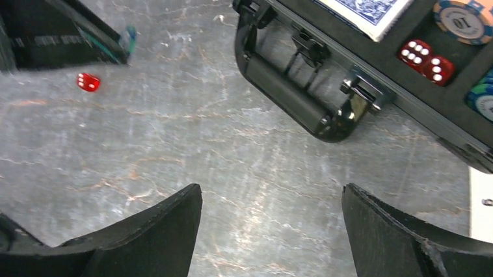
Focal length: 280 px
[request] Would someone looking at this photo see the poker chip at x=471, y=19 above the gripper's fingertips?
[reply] yes
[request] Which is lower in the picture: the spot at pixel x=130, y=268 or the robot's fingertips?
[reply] the spot at pixel x=130, y=268
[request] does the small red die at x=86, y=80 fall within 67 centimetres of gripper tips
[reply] yes
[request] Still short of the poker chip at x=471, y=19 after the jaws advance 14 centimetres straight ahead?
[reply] no
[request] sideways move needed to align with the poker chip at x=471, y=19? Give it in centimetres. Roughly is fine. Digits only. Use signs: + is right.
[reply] 12
